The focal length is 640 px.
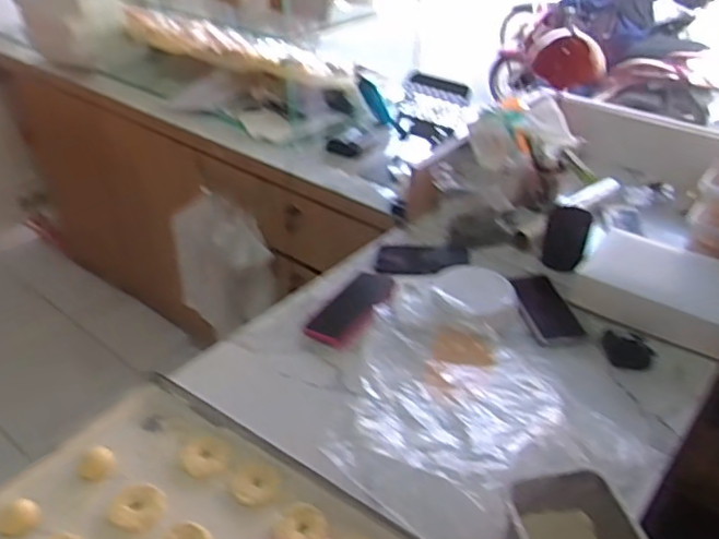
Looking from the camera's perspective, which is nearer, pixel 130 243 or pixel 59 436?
pixel 59 436

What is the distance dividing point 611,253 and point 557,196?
0.623 ft

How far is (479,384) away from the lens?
85.9 centimetres

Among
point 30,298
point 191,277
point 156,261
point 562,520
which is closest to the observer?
point 562,520

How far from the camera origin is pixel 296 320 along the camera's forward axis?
3.291 ft

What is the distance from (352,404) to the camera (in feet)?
2.767

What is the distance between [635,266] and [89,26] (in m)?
1.707

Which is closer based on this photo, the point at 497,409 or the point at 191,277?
the point at 497,409

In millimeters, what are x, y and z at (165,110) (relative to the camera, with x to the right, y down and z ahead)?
(-523, -429, 1714)

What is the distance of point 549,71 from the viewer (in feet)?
4.794

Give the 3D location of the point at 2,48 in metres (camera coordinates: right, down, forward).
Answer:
(-1.235, -0.766, 2.199)

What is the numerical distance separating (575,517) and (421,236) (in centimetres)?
65.8

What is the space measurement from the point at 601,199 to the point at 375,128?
0.605 m

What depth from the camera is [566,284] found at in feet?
3.369

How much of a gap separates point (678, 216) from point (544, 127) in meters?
0.288

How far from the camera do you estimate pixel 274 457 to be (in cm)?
77.7

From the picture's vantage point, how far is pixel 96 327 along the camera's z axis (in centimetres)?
217.0

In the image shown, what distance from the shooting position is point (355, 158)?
57.74 inches

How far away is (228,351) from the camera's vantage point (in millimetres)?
944

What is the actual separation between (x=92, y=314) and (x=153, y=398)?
4.949 ft

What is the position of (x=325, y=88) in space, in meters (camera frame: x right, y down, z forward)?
(-0.091, -0.478, 1.679)

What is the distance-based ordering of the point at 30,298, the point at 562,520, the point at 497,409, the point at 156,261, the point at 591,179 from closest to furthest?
the point at 562,520
the point at 497,409
the point at 591,179
the point at 156,261
the point at 30,298

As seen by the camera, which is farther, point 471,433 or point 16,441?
point 16,441
